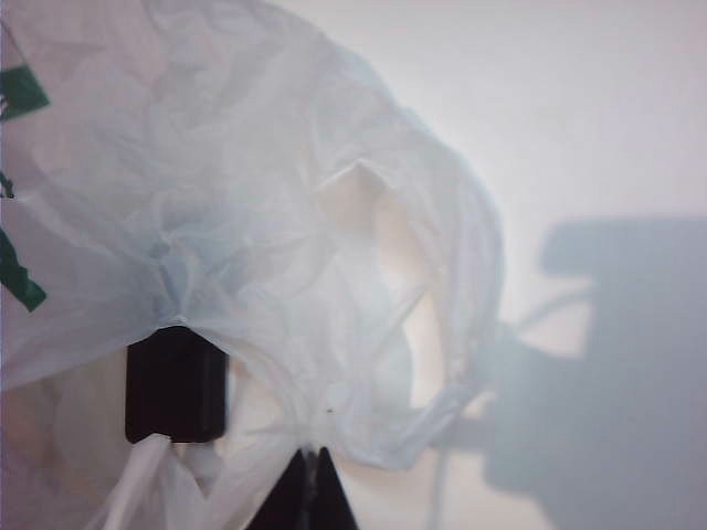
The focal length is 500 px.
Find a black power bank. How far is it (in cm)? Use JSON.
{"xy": [175, 389], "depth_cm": 30.3}
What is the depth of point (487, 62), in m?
0.275
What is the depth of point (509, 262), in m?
0.254
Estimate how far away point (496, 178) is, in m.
0.263
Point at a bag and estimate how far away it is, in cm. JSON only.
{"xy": [222, 177], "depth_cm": 29.5}
